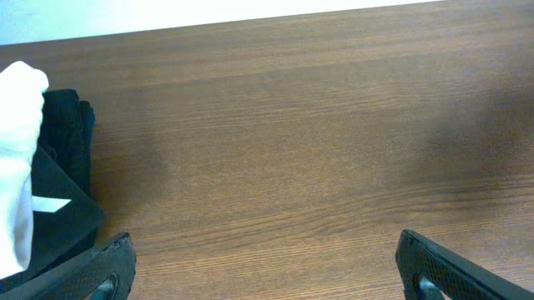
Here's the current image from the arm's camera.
Own-frame vertical gripper shift toward the white garment at pixel (22,80): up
the white garment at pixel (22,80) offset left or right of the gripper (centimeters; count right as positive): -27.0
camera depth of the white garment at pixel (22,80) (centimeters): 29.5
